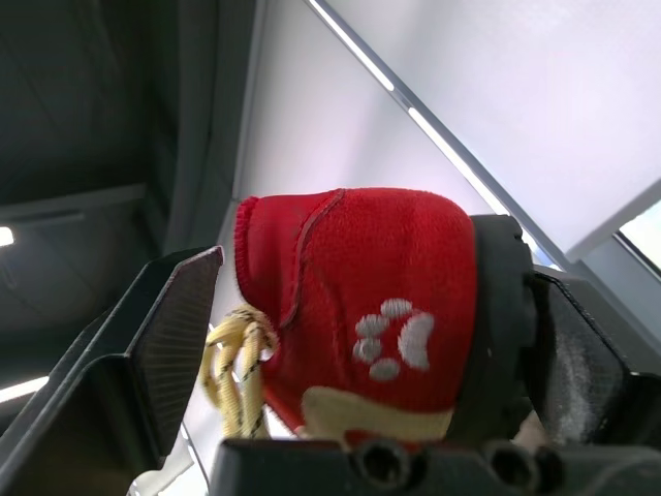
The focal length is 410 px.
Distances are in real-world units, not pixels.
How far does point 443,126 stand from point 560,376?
1109 millimetres

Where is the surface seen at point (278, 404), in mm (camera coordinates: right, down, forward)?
(-13, 37, 96)

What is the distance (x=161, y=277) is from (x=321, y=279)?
0.108ft

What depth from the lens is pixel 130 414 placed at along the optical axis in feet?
0.215

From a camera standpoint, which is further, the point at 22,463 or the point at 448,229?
the point at 448,229

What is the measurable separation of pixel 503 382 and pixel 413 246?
3.4cm

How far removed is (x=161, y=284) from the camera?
0.248ft

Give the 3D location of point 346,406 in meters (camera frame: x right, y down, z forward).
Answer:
(0.003, 0.035, 0.090)

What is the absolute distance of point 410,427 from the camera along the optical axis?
3.42 inches

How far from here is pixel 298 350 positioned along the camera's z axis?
0.299ft

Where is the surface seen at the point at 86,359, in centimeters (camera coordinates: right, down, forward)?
(-3.7, 1.6, 6.0)

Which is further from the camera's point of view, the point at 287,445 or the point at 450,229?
the point at 450,229

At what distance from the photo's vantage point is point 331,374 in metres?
0.090

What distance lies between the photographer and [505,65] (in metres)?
0.898

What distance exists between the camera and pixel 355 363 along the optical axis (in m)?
0.089

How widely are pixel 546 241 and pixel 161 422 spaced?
1009 mm

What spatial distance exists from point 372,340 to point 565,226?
960 mm

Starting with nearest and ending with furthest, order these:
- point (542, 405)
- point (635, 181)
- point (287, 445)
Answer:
point (287, 445)
point (542, 405)
point (635, 181)

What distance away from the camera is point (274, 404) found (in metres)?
0.097

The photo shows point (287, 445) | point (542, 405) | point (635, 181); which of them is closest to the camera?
point (287, 445)

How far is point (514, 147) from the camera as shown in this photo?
0.937m

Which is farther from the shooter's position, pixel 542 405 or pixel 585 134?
pixel 585 134

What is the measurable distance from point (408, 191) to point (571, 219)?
3.066 ft
